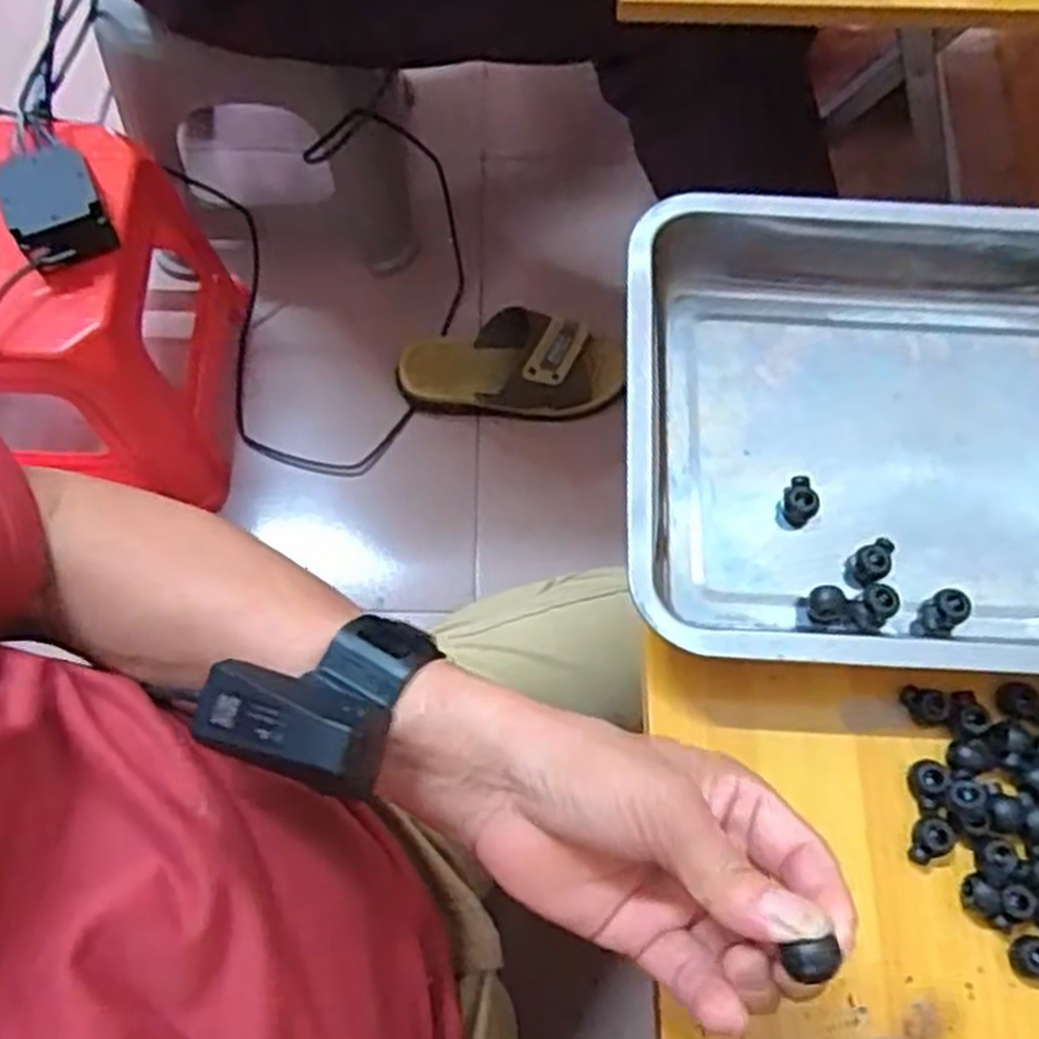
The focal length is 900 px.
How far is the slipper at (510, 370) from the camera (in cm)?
99.3
